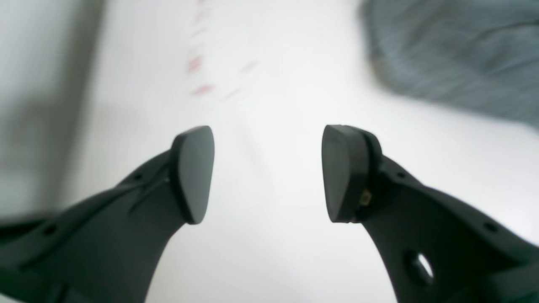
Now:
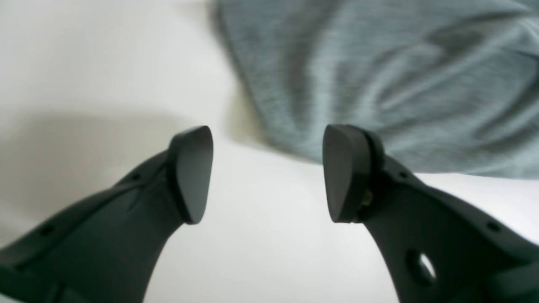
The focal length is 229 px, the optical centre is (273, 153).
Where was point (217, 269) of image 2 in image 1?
out of view
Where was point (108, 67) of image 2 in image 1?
[188, 232]
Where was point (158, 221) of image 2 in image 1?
on the gripper
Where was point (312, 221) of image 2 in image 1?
out of view
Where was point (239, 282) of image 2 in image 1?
out of view
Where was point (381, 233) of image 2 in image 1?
on the gripper
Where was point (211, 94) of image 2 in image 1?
[251, 242]
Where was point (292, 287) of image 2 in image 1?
out of view
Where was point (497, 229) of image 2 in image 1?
on the gripper
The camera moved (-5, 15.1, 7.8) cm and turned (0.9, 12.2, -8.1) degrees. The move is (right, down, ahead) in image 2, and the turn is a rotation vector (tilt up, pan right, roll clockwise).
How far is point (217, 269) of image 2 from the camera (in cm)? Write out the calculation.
Same point in image 1: out of view, so can't triangulate
Estimated depth ~ 16.9 cm
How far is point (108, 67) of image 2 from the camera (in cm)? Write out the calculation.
Same point in image 1: (188, 232)
Lens distortion: small
With the camera's turn undone = (188, 232) rotated by (-0.9, -12.2, 8.1) degrees = (114, 228)
Disparity in y = 228 - 67 = 161 px
Pixels from centre = 228 - 153 = 75 px
Depth = (focal length * move down - pixels from centre * move ahead) / disparity = (229 * 15.1 - 75 * 7.8) / 161 = (3457.9 - 585) / 161 = 2872.9 / 161 = 17.8 cm
